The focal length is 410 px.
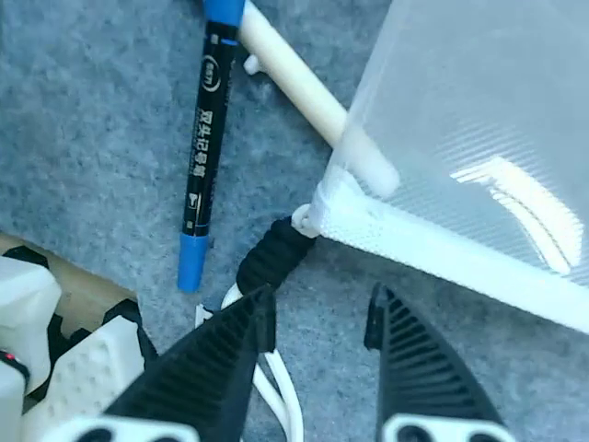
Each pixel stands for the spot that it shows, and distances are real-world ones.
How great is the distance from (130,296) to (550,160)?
0.551ft

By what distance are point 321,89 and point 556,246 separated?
0.096 m

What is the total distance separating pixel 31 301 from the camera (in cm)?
14.7

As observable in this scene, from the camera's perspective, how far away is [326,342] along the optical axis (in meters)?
0.163

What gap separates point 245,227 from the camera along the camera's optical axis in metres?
0.161

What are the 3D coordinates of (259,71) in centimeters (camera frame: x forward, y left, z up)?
(15.0, 1.7, 5.4)

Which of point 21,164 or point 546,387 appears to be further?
point 21,164

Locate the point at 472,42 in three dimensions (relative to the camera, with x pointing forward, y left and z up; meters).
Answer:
(0.137, -0.055, 0.059)

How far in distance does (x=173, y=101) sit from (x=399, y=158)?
0.289 ft

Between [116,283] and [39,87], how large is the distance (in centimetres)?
8.6

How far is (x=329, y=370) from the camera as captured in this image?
16.5 centimetres

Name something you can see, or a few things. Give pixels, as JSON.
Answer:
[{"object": "black cord", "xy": [271, 259]}]

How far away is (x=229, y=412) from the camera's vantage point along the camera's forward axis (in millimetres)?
86

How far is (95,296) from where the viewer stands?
178 mm

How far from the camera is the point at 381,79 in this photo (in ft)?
0.472

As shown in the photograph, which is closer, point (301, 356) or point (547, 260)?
point (547, 260)

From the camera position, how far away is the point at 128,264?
0.566 ft

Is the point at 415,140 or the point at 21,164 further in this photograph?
the point at 21,164
